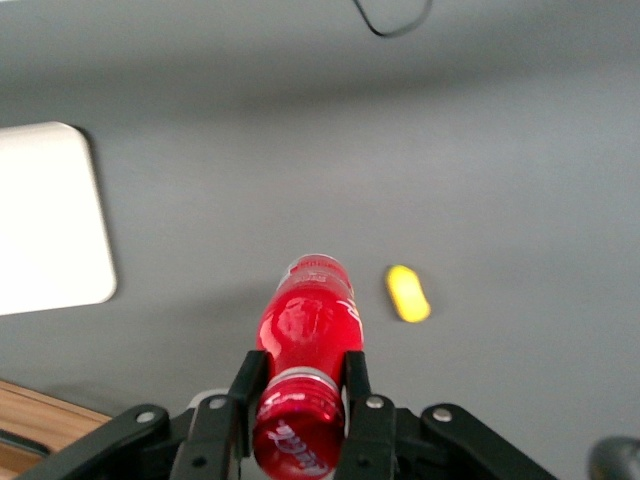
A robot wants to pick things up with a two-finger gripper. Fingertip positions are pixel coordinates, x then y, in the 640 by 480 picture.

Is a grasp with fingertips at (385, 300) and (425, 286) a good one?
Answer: Yes

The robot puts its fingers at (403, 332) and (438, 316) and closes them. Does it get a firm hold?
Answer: No

